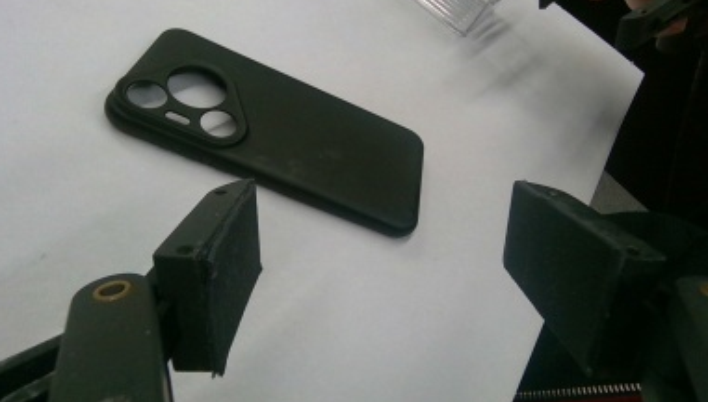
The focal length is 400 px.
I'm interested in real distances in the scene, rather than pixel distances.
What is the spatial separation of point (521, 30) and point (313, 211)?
345 mm

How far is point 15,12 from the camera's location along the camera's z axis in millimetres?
199

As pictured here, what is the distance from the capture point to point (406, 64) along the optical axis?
31.2 centimetres

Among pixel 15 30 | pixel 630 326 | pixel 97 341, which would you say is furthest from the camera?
pixel 15 30

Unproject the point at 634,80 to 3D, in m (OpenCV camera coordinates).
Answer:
(0.322, -0.138, 0.470)

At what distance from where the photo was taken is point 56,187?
0.533ft

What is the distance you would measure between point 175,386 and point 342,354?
0.067 m

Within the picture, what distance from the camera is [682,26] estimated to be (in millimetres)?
314

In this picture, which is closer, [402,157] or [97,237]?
[97,237]

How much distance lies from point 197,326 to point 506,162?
0.269 meters

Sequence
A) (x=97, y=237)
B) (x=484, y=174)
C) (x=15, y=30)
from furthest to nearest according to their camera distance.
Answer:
(x=484, y=174) → (x=15, y=30) → (x=97, y=237)

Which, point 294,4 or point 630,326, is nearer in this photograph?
point 630,326

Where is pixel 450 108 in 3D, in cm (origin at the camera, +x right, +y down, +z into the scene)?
(7.2, -6.9, 30.3)

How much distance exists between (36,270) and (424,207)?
0.187 m

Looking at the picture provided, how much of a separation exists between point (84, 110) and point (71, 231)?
64 mm

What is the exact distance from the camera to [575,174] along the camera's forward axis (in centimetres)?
32.4

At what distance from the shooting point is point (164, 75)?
0.200 m

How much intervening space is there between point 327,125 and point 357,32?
119 mm

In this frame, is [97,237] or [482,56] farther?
[482,56]

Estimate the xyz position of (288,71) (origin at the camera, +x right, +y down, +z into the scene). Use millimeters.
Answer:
(-41, -82, 256)

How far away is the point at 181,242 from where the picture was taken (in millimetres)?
70

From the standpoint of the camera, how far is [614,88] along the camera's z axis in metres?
0.437

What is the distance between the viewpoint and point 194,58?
0.216m
